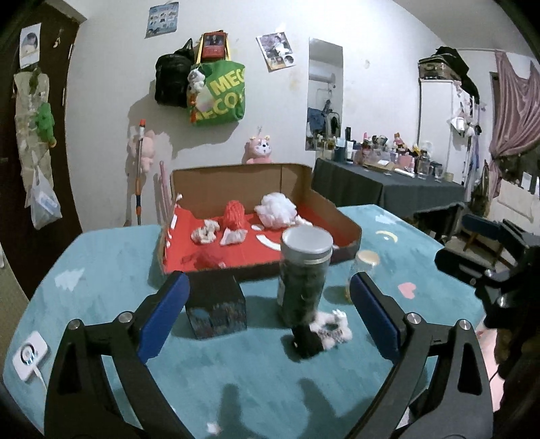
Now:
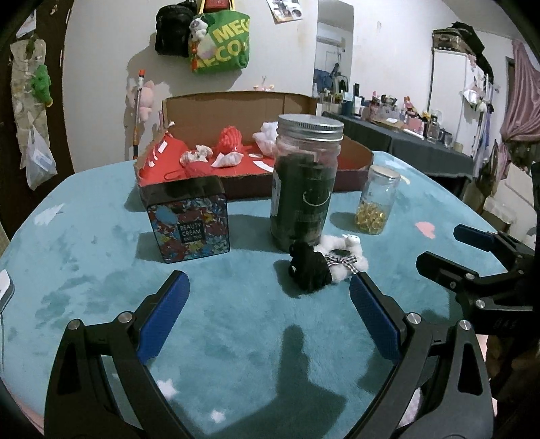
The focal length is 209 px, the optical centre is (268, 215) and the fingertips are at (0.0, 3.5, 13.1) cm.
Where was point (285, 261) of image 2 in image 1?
[289, 336]
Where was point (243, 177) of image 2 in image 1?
[253, 267]
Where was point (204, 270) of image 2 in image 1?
[228, 346]
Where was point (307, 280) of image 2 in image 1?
[305, 351]
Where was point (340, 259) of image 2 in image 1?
[329, 333]
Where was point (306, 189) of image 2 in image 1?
[303, 291]
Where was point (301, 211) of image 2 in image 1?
[300, 304]
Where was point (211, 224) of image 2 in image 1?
[234, 315]
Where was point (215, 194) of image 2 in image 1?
[237, 298]
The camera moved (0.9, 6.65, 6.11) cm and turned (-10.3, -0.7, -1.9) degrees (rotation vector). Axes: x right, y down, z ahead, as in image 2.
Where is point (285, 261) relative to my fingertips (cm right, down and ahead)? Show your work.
Match in image 1: (289, 336)
Lens distortion: too large to triangulate
Depth ≈ 19.7 cm
Right of the camera ≈ 1.7 cm
Down from the camera ≈ 4.5 cm
Offset = (right, down, depth) − fingertips = (1.7, 4.5, 19.7) − (0.0, 3.5, 13.1) = (1.7, 1.0, 6.6) cm
Is that point where the fingertips would close? no
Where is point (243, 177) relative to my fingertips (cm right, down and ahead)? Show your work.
Match in image 1: (253, 267)
Lens distortion: small
Without the rotation = (253, 267) rotated by (10.3, 0.7, 1.9) degrees = (255, 228)
Parallax in y = 228 − 177 = 51 px
Pixels from centre = 228 − 215 = 13 px
Depth = (focal length × move down − pixels from centre × move ahead) ÷ parallax = (209 × 6.65 − 13 × 6.11) ÷ 51 = (1389.85 − 79.43) ÷ 51 = 1310.42 ÷ 51 = 25.7 cm
Right of the camera = (x − centre x) × depth ÷ focal length = (243 − 268) × 25.7 ÷ 209 = -3.1 cm
Down from the camera = (y − centre y) × depth ÷ focal length = (177 − 215) × 25.7 ÷ 209 = -4.7 cm
Offset = (right, down, depth) − fingertips = (-3.1, -4.7, 25.7) − (0.0, 3.5, 13.1) = (-3.1, -8.2, 12.6) cm
Is that point where the fingertips would close? no
